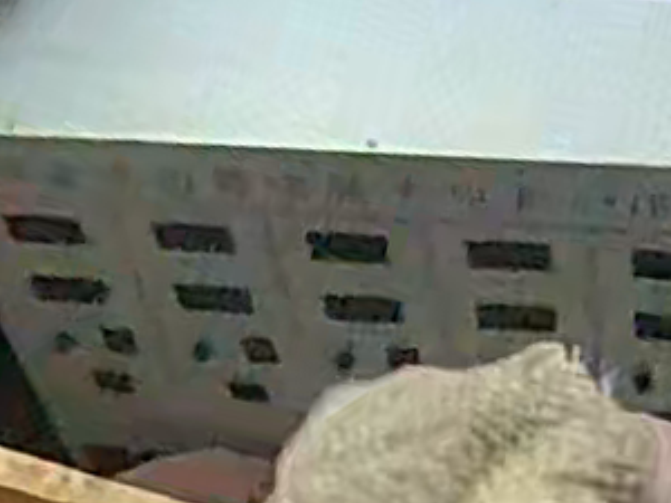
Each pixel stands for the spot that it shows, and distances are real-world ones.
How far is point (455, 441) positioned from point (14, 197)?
0.925 m

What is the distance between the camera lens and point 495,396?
0.223 metres

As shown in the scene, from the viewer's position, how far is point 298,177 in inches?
41.11

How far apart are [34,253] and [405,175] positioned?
0.316 meters

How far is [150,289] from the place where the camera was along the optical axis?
3.783 ft

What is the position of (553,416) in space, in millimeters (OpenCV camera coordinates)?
(35, 27, 224)

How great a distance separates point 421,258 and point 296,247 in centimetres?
9.8

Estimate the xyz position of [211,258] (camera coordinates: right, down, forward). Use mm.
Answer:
(-96, 4, 1123)

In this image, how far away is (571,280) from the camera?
3.418 ft

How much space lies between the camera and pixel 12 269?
3.773 ft

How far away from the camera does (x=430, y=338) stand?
3.654 ft

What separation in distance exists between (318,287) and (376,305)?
4.9cm

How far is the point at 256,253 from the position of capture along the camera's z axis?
1108mm

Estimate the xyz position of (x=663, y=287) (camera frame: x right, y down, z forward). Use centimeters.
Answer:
(24.9, 2.8, 103.7)

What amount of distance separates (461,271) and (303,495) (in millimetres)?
869

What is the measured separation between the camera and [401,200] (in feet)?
3.412

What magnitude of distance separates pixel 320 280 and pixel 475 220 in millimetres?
142

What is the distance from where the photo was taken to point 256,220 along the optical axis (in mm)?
1085
